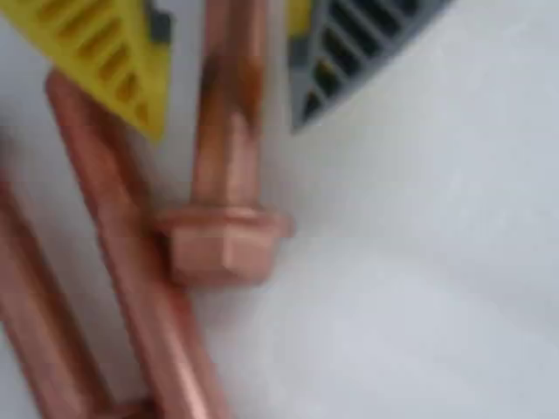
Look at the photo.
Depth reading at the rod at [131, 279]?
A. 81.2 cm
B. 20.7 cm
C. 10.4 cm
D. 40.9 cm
C.
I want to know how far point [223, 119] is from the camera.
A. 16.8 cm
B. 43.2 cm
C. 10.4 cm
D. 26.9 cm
C.
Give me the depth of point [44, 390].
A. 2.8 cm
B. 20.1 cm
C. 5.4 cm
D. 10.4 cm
D.
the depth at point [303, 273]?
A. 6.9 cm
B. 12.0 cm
B.
